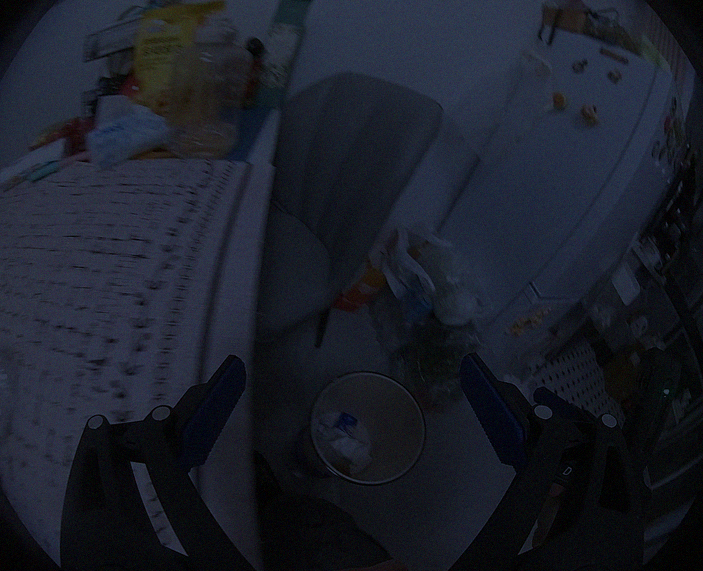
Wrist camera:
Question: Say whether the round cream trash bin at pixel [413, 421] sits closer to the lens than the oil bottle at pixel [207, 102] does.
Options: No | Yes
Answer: No

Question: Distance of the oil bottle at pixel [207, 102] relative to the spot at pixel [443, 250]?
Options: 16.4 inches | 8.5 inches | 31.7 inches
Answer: 31.7 inches

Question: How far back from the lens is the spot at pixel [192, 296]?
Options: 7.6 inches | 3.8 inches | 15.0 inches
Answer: 7.6 inches

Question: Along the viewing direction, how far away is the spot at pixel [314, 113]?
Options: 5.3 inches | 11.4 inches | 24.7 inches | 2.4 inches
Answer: 24.7 inches

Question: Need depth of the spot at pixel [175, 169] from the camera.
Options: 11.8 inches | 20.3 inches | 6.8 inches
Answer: 11.8 inches

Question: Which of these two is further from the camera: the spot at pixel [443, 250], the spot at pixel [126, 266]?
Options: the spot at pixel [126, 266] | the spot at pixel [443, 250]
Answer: the spot at pixel [443, 250]

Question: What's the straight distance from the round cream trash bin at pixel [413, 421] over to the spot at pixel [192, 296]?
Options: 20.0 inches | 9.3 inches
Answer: 20.0 inches

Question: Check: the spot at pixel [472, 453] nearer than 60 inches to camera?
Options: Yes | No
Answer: Yes

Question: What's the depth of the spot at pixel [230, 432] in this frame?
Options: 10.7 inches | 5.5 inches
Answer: 5.5 inches

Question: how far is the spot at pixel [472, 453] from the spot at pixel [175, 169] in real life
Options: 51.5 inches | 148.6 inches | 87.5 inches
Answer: 51.5 inches

